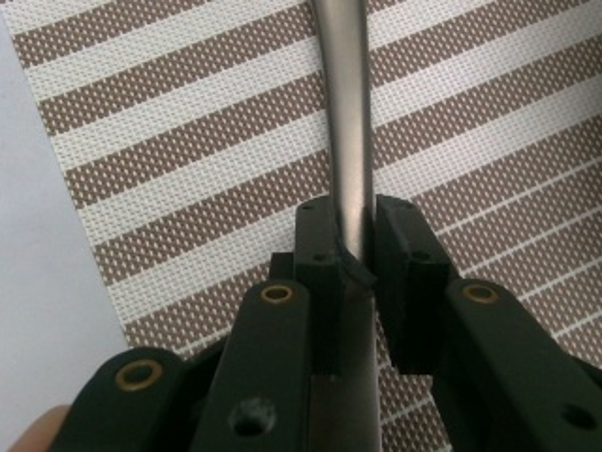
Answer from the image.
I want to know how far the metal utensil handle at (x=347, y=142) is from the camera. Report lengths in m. About 0.100 meters
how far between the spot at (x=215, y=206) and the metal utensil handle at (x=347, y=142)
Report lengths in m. About 0.040 meters
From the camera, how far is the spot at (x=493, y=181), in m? About 0.115 meters
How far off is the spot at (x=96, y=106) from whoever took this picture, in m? About 0.118 meters
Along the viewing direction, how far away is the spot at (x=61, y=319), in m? About 0.108 meters
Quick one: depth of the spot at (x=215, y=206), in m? About 0.113 meters
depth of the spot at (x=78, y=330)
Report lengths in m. About 0.108 meters
